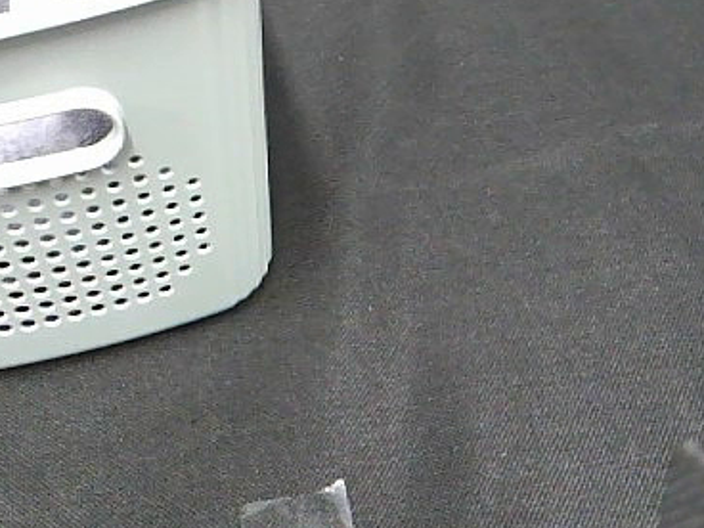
the grey perforated basket near (27, 236) distance to camera:
375 mm
straight-line distance pixel (414, 186) to pixel (110, 33):
240 mm
Euclidean distance pixel (326, 247) to the grey perforated basket near (27, 236):
165 mm
